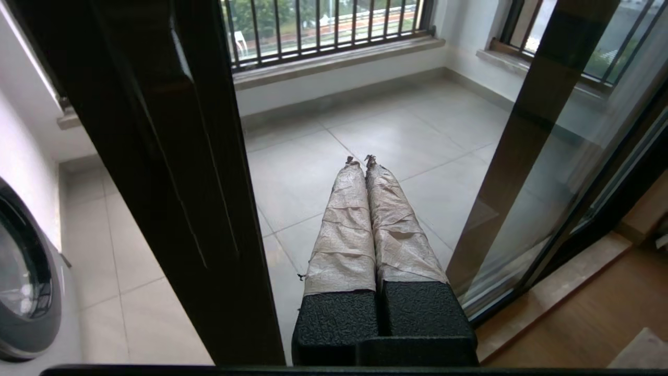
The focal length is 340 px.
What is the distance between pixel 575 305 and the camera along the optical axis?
1.254 m

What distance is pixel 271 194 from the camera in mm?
1803

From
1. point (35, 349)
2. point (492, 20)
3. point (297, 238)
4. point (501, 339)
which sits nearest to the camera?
point (35, 349)

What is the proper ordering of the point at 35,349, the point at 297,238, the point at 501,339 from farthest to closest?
the point at 297,238, the point at 501,339, the point at 35,349

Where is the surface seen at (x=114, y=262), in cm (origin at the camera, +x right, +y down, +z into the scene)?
(-93.0, 30.0, 144.2)

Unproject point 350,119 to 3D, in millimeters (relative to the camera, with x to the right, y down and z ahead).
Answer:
(120, -489, 2317)

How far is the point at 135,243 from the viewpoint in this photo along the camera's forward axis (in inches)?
59.69

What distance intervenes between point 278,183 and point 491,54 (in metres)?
1.660

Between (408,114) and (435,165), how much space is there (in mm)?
548

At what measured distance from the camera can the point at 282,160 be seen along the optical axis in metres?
2.000

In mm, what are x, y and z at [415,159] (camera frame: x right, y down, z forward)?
(502, -201, 2077)

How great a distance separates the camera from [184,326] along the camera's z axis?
1253mm

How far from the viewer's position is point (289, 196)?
1.794 meters

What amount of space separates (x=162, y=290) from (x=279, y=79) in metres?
1.390

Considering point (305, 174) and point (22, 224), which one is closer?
point (22, 224)

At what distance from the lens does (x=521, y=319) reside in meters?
1.201

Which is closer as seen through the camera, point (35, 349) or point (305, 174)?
point (35, 349)

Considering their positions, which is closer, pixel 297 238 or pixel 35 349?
pixel 35 349

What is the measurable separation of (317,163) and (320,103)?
0.609 metres

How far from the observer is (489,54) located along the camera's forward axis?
226.1cm

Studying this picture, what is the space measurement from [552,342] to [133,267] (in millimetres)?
1630

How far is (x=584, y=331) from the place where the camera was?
3.904 ft

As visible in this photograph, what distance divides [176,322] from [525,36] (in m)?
2.520
